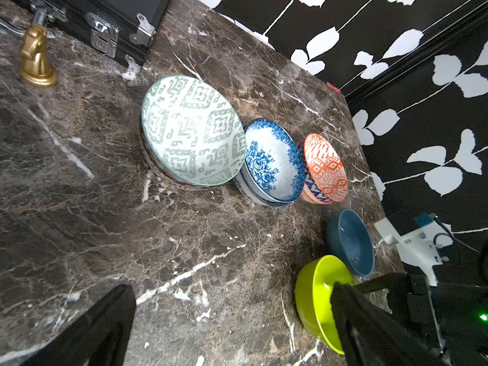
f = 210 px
the small gold chess knight fingertip range (cm)	25
the pale patterned bowl seen at <192, 130> forward distance from tips along the gripper's pointing direction (cm)	20
the blue-floral bowl seen at <271, 162> left/right from fingers (cm; count left as positive)	-6
range to the orange-patterned bowl seen at <325, 168> from gripper tips (cm)	33
the blue-floral bowl seen at <271, 162> ahead of fingertips along the gripper's axis (cm)	24
lateral move to align with the pale patterned bowl seen at <192, 130> (cm; count left as positive)	+5
EE vertical move in image to aim at the pale patterned bowl seen at <192, 130>	up
